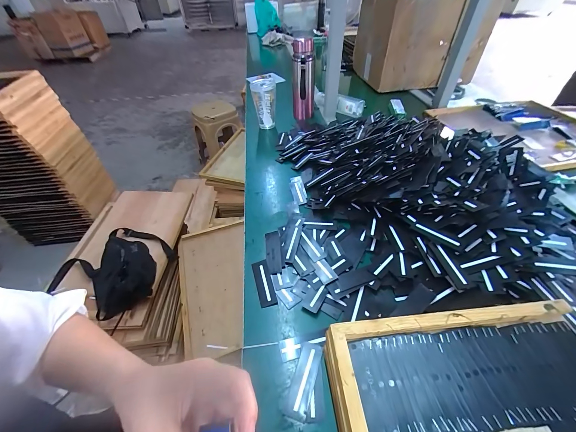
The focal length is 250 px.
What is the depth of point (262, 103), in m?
0.808
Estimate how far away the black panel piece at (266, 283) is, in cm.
45.2
